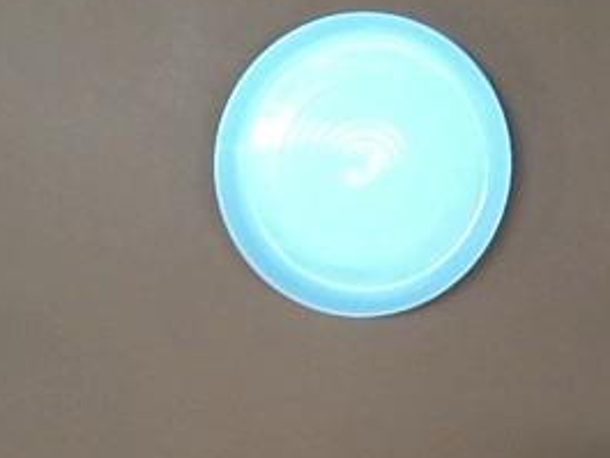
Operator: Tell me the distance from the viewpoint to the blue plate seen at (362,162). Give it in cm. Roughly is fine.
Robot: Close to 57 cm.
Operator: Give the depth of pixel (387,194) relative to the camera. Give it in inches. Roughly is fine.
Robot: I'd say 22 in.
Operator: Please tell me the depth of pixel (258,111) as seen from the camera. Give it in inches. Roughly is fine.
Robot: Its depth is about 23 in.
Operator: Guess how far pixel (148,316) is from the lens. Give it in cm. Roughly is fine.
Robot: Its depth is about 61 cm.
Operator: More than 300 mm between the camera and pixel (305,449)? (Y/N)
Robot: Y
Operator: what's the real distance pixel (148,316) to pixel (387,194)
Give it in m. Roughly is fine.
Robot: I get 0.18 m.
